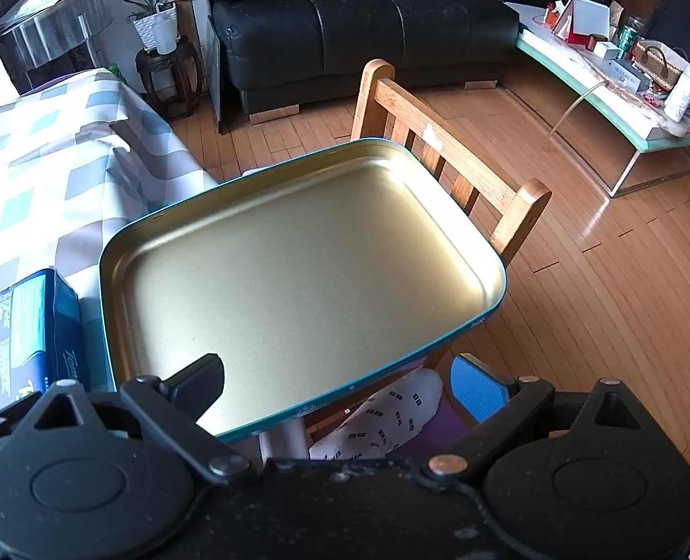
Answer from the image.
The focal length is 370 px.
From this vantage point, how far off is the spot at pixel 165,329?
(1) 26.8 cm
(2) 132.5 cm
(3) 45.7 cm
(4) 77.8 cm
1
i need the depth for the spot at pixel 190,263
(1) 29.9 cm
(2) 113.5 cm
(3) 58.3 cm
1
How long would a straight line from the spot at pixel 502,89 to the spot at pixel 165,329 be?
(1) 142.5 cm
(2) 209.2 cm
1
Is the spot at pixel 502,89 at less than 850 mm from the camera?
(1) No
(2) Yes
1
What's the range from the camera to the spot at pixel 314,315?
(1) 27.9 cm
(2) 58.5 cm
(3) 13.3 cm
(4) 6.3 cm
1
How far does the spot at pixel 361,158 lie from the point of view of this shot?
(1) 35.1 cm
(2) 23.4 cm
1
